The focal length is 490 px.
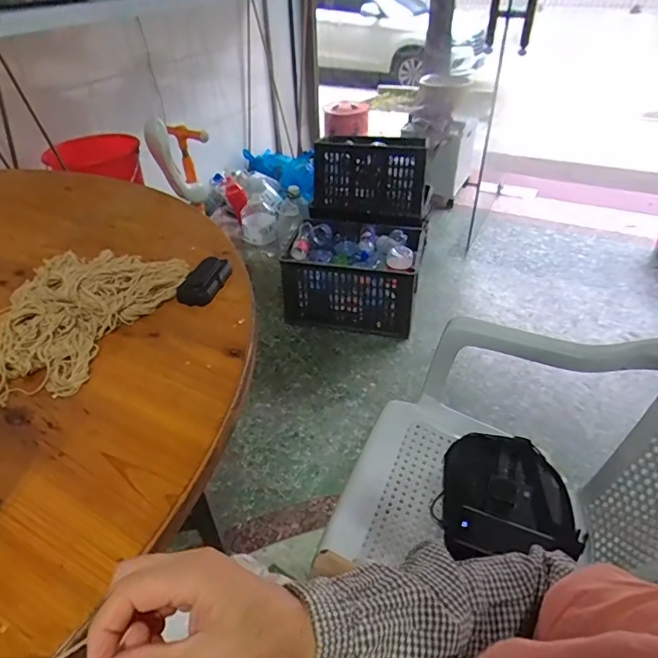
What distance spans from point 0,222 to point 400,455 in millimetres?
865

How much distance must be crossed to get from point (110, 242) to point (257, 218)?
1.320 m

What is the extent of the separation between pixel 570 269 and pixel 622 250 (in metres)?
0.361

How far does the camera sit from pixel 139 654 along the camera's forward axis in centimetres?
25.1

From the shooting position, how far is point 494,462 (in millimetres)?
876

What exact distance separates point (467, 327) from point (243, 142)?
2115 millimetres

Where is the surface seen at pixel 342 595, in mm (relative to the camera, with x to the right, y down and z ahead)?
(9, 169, 310)

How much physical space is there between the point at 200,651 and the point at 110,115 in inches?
82.89

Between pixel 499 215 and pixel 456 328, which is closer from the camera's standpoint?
pixel 456 328

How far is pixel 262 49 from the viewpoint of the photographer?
93.21 inches

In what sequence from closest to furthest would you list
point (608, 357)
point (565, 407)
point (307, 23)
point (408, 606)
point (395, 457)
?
point (408, 606)
point (608, 357)
point (395, 457)
point (565, 407)
point (307, 23)

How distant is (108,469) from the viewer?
0.482 metres

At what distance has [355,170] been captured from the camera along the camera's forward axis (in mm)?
1825

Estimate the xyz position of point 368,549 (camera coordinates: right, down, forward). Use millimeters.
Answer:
(61, 344, 760)

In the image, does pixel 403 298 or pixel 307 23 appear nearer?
pixel 403 298

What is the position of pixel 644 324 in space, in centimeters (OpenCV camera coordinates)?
(120.9, -1.7, 187.0)

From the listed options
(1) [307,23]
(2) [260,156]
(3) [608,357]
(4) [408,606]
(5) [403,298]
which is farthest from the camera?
(2) [260,156]

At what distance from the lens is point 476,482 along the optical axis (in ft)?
2.781

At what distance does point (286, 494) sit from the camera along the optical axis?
132.1 cm

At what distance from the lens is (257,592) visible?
0.905ft

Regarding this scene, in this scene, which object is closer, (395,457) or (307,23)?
(395,457)

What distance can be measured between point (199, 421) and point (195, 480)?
7.0 centimetres

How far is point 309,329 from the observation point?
186.8 centimetres
